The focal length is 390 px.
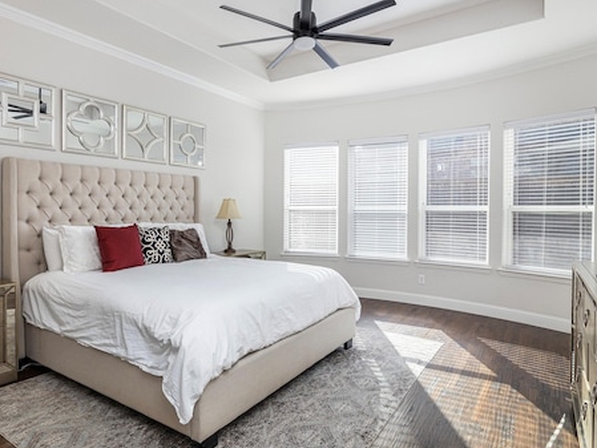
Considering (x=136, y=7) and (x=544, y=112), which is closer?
(x=136, y=7)

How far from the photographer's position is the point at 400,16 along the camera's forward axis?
374 cm

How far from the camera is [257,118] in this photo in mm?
5901

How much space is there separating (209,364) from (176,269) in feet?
4.58

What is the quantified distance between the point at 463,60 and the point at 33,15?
4.07 metres

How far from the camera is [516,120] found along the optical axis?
446 centimetres

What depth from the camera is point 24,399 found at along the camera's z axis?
243 cm

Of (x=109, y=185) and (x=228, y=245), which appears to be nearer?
(x=109, y=185)

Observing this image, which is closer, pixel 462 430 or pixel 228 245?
pixel 462 430

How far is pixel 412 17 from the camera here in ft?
12.4

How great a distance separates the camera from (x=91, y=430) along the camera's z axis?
84.0 inches

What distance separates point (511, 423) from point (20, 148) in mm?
4060

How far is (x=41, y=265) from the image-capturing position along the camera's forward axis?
3081mm

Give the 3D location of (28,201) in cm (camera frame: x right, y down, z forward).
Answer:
(-222, -19, 298)

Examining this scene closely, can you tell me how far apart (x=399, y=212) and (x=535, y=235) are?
153 cm

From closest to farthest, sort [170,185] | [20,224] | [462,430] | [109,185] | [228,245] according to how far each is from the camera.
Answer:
1. [462,430]
2. [20,224]
3. [109,185]
4. [170,185]
5. [228,245]

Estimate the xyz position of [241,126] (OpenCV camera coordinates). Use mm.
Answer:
(-848, -1414, 5538)

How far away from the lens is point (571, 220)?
13.9 ft

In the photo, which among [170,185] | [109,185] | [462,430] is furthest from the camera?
[170,185]

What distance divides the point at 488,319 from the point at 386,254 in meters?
1.44

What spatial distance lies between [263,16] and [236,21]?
28cm

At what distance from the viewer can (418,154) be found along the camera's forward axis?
5136 millimetres

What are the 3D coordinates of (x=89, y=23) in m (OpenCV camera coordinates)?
(-1.81, -1.74, 3.16)
